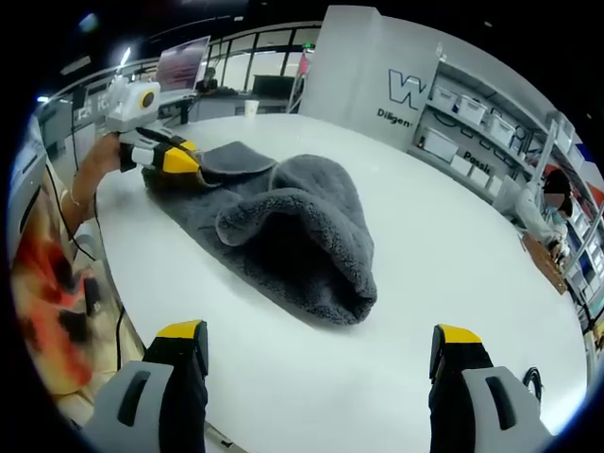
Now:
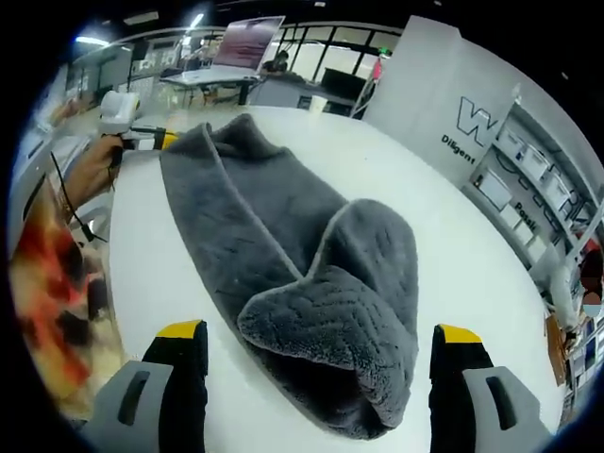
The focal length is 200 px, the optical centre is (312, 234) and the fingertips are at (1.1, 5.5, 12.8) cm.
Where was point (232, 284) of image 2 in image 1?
[210, 220]
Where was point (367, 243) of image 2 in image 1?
[306, 179]
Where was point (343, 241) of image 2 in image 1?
[286, 179]
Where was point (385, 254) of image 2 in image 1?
[324, 186]
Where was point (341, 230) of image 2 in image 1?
[283, 173]
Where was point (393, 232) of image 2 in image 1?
[327, 170]
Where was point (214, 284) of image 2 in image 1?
[195, 225]
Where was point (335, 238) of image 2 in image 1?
[279, 178]
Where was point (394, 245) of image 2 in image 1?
[329, 178]
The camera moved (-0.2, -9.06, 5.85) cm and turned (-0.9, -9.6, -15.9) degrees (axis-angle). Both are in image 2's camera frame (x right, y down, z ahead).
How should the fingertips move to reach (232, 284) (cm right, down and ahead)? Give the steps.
In image 1: (210, 220)
Lens distortion: too large to triangulate
Depth ≈ 16.9 cm
Right of the camera ≈ -7.3 cm
Down from the camera ≈ 4.6 cm
Offset = (right, down, depth) − fingertips = (-7.3, 4.6, 16.9) − (1.1, 5.5, 12.8) = (-8.4, -0.9, 4.1) cm
Between the fingers? no
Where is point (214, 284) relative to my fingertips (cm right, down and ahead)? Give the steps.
In image 1: (195, 225)
Lens distortion: too large to triangulate
Depth ≈ 16.4 cm
Right of the camera ≈ -9.0 cm
Down from the camera ≈ 4.7 cm
Offset = (right, down, depth) − fingertips = (-9.0, 4.7, 16.4) − (1.1, 5.5, 12.8) = (-10.1, -0.8, 3.6) cm
Between the fingers? no
